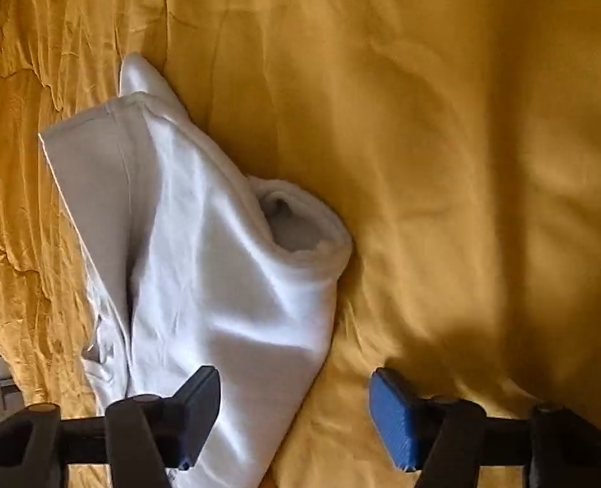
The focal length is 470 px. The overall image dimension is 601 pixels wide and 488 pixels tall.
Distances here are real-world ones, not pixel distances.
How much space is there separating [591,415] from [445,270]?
4.6cm

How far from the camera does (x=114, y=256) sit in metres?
0.293

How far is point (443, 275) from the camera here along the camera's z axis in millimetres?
104

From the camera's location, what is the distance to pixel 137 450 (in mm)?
72

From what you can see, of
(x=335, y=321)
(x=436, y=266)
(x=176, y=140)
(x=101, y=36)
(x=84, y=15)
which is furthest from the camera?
(x=84, y=15)

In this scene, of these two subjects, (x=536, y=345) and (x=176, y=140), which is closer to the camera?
(x=536, y=345)

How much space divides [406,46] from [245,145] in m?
0.122

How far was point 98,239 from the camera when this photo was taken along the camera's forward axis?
285mm

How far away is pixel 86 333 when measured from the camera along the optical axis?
53.5 cm

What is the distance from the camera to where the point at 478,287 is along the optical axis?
0.313 feet

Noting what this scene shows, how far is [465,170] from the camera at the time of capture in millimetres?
92

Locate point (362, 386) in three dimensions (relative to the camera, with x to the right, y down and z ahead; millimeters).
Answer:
(21, 48, 154)

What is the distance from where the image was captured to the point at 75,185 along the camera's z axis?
10.57 inches

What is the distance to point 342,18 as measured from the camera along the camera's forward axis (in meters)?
0.122

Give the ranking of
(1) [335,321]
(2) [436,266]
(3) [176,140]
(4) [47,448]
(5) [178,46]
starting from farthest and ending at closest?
(5) [178,46] > (3) [176,140] > (1) [335,321] > (2) [436,266] > (4) [47,448]

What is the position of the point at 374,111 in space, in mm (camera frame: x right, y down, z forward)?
(19, -33, 116)

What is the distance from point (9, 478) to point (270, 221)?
13.3 cm

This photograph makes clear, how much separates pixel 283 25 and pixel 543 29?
0.110m

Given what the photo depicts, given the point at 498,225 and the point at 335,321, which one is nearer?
the point at 498,225

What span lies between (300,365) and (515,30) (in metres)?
0.132

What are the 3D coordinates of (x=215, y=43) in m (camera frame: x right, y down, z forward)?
(-0.045, -0.107, 0.234)

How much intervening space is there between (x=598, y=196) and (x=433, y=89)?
0.044 m

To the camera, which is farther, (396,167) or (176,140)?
(176,140)
